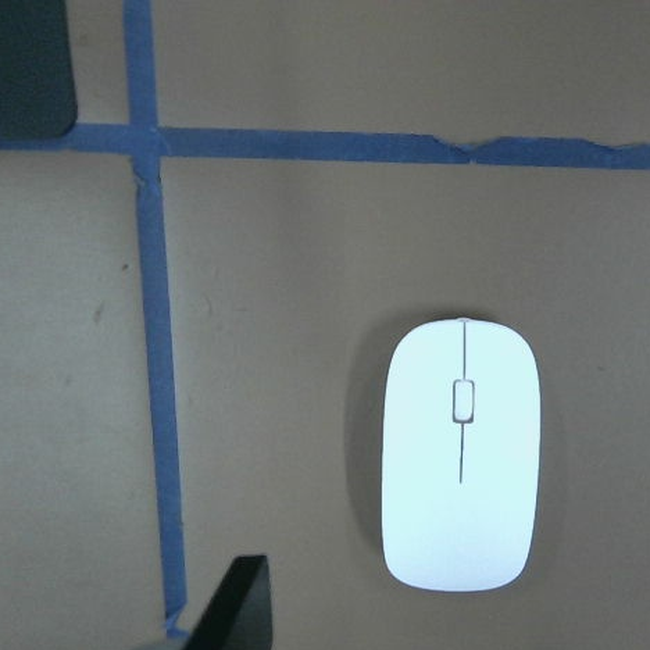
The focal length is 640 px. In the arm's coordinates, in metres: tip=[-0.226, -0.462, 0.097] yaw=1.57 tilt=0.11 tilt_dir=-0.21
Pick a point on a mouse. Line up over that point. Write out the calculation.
Mouse: pixel (461, 402)
Where the gripper would land: (452, 453)
Offset right in the image ≈ 0.004 m
Offset up in the image ≈ 0.019 m
Image right, in the arm's axes = (cos(yaw), sin(yaw)) = (cos(1.57), sin(1.57)) = (0.001, 1.000)
Image up, in the arm's axes = (-sin(yaw), cos(yaw)) = (-1.000, 0.001)
Move = offset right * image right + offset up * image up = 0.004 * (0.001, 1.000) + 0.019 * (-1.000, 0.001) = (-0.019, 0.004) m
New position = tip + move = (-0.226, -0.462) + (-0.019, 0.004) = (-0.245, -0.458) m
Distance to move = sqrt((-0.019)^2 + 0.004^2) = 0.019 m
Lined up already (within 0.02 m)? 0.019 < 0.02, so yes
